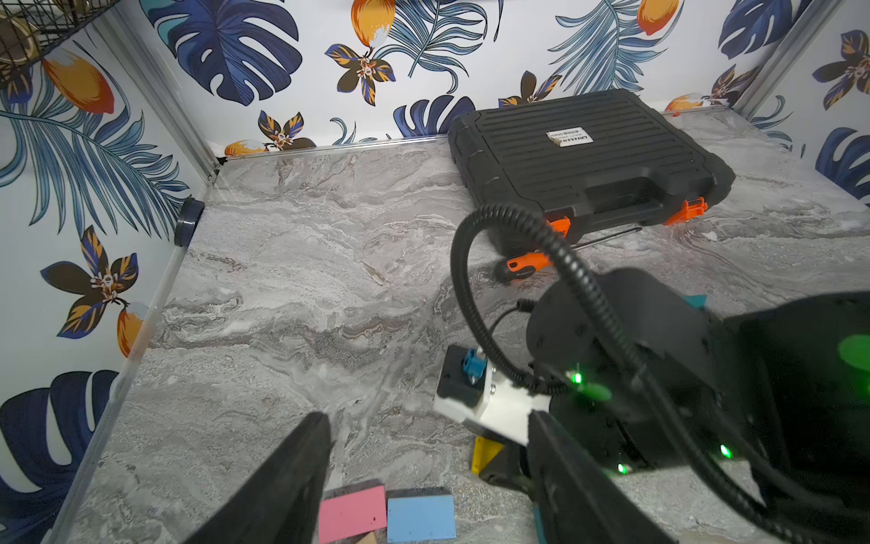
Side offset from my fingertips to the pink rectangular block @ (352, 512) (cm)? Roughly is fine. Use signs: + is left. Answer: +7
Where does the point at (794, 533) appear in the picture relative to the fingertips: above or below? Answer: below
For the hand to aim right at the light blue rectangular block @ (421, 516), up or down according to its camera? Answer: down
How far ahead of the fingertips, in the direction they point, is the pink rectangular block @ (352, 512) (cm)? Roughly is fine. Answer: 9
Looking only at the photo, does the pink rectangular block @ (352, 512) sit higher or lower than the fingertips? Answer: lower
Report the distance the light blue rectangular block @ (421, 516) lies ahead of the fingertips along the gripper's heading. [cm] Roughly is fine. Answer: 8
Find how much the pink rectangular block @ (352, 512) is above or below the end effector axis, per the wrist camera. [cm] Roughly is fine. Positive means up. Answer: -23
